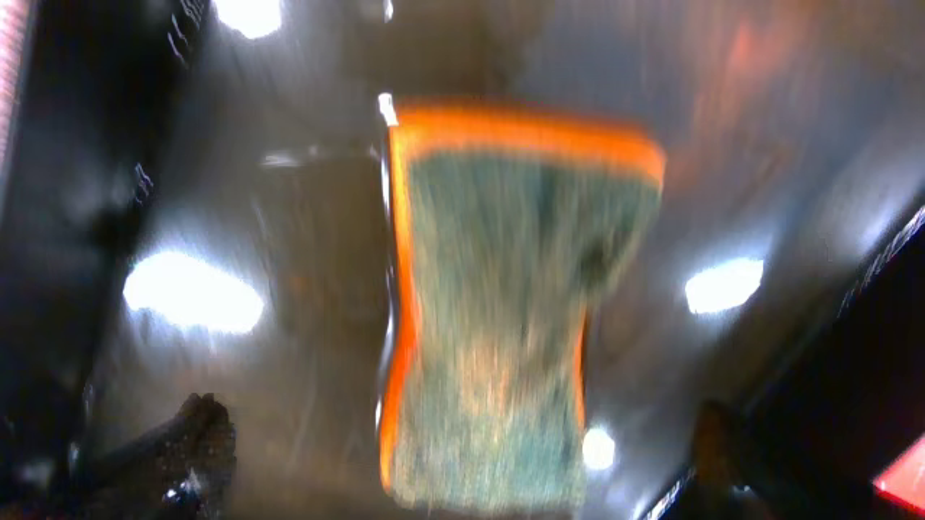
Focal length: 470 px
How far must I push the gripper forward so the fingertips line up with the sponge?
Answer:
0.6 inches
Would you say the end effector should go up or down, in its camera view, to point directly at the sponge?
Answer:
Up
